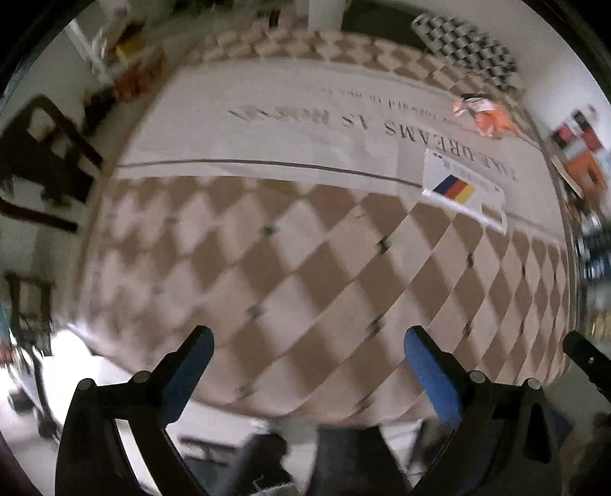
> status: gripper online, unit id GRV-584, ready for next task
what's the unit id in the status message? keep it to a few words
it's GRV-584
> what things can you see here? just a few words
table, patterned tablecloth, striped white card, chairs, gripper fingers
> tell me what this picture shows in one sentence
a robot gripper is facing a table covered with a brown and beige diamond-patterned cloth, with a few items at the far side and dark chairs off to the left.
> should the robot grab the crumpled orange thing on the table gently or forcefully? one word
gently
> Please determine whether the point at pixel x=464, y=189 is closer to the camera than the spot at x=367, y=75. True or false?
True.
